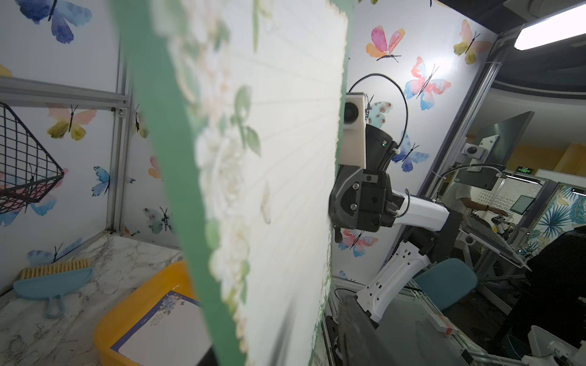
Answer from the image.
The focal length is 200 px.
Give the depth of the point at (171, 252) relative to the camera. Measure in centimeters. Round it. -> I'd estimate 67 centimeters.
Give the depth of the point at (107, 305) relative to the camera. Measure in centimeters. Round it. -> I'd estimate 46 centimeters.
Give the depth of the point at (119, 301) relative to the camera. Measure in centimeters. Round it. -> I'd estimate 48 centimeters.
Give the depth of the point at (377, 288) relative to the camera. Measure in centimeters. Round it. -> I'd estimate 51 centimeters.
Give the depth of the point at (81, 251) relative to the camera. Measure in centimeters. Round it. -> I'd estimate 56 centimeters.
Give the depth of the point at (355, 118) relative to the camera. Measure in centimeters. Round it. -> I'd estimate 21 centimeters.
